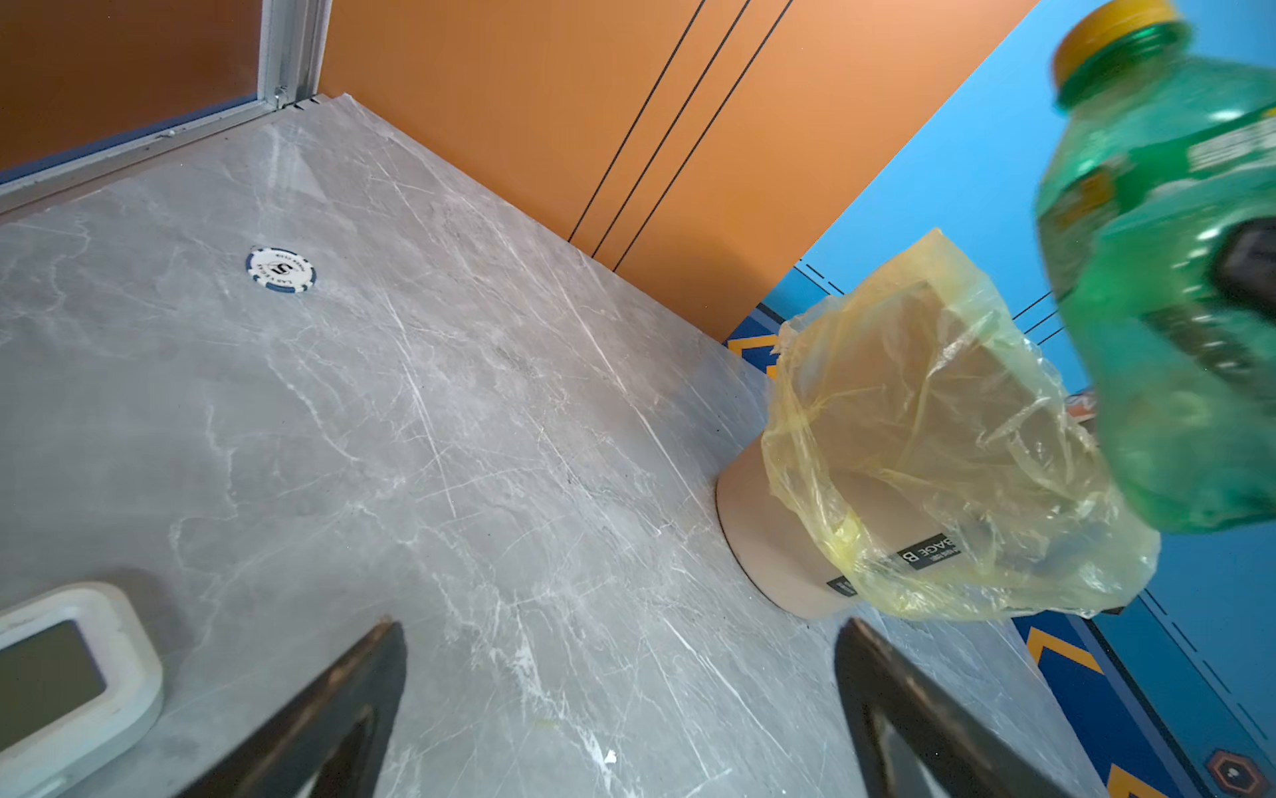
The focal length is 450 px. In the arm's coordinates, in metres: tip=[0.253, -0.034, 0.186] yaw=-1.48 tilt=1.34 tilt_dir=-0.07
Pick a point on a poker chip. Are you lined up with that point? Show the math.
Poker chip: pixel (276, 267)
Where the gripper would land if it went straight down: (388, 790)
Offset right in the picture ~ -0.168 m
Offset up in the picture ~ 0.256 m
Picture right, in the arm's axes = (cos(yaw), sin(yaw)) = (cos(-1.48), sin(-1.48)) = (0.091, -0.996)
Picture up, in the arm's axes = (-sin(yaw), cos(yaw)) = (0.996, 0.091)
Move = offset right * picture right + offset up * picture up = -0.168 * (0.091, -0.996) + 0.256 * (0.996, 0.091) = (0.240, 0.191) m
Goal = tip + move = (0.253, -0.034) + (0.240, 0.191) = (0.493, 0.157) m
Distance to move = sqrt(0.240**2 + 0.191**2) = 0.307 m
Lined up (within 0.02 m)? 0.307 >= 0.02, so no
